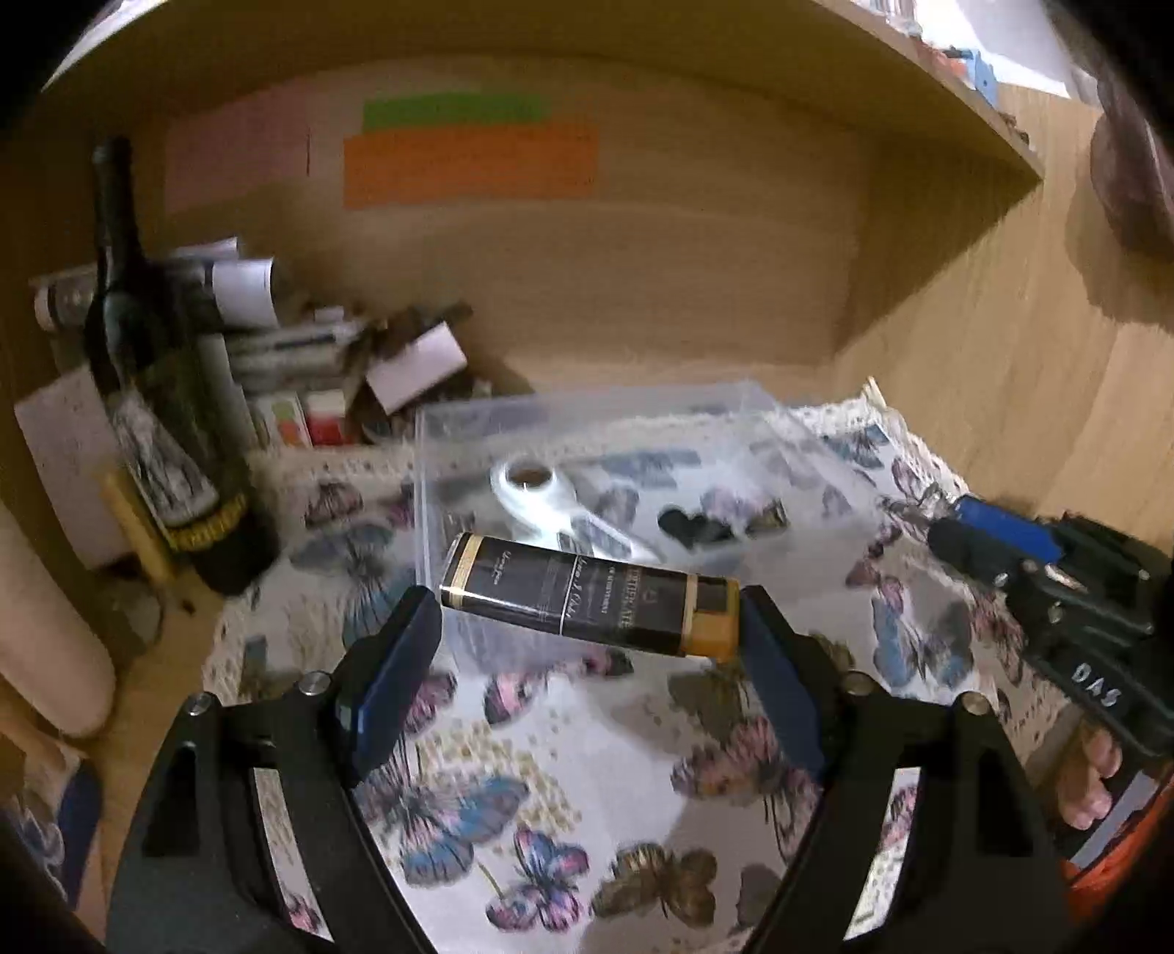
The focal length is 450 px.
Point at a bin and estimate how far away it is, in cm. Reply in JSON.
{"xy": [588, 426], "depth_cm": 35.5}
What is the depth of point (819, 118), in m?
0.30
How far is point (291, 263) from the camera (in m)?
0.28
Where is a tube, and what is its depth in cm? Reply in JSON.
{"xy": [588, 602], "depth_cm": 10.8}
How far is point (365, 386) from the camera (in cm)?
29.6
